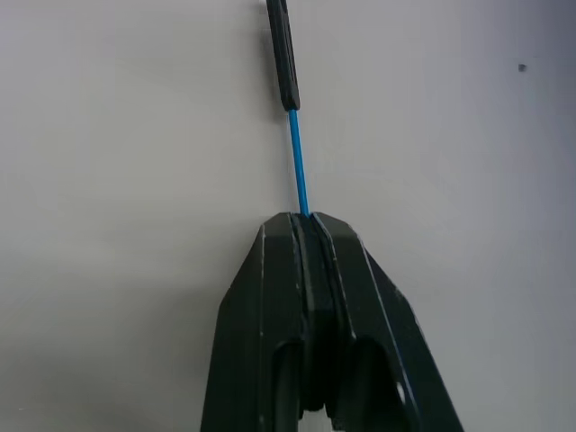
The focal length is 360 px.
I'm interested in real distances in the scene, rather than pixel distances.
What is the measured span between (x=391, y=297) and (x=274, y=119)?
0.066 meters

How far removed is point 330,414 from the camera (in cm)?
6.6

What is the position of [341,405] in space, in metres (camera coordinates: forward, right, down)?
(0.062, 0.010, 0.033)

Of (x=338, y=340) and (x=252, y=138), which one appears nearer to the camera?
(x=338, y=340)

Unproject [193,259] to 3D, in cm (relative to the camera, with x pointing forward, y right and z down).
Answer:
(9.6, -2.5, 1.2)

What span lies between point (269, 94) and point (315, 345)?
76 mm

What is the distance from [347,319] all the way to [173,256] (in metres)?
0.056

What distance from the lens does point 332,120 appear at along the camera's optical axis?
0.353ft

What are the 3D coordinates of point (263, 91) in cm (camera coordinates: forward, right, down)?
(10.8, -0.7, -3.8)

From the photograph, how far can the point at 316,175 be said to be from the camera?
10.5cm

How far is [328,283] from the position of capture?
0.212 feet

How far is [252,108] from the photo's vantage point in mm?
107

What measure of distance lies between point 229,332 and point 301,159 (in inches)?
2.20

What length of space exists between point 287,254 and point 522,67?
0.117 m

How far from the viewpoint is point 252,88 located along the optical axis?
10.8cm

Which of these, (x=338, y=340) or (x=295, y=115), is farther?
(x=295, y=115)

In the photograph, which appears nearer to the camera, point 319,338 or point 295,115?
point 319,338

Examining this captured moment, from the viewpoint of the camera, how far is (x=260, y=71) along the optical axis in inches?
4.27

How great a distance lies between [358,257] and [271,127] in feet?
0.179

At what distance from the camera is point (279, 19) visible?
0.098 m

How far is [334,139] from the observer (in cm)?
10.7
